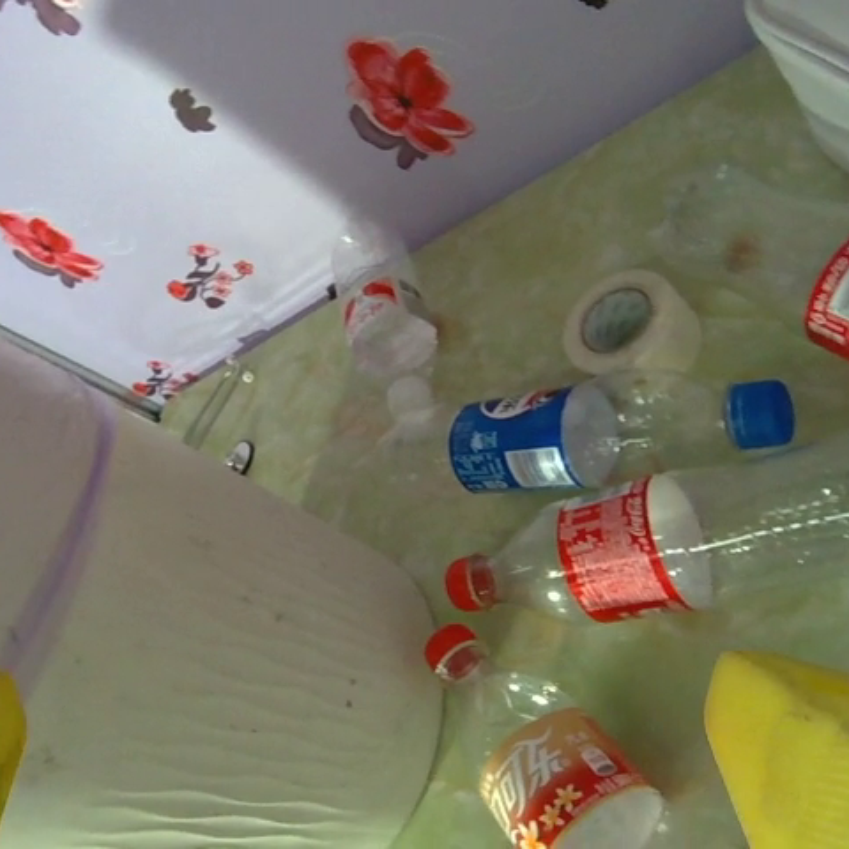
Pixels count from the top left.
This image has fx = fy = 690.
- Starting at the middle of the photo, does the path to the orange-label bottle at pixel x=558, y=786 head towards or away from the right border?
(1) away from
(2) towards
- 2
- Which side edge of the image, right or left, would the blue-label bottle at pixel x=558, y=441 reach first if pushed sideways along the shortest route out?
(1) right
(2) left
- 1
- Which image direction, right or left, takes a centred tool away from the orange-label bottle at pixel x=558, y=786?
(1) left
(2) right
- 1
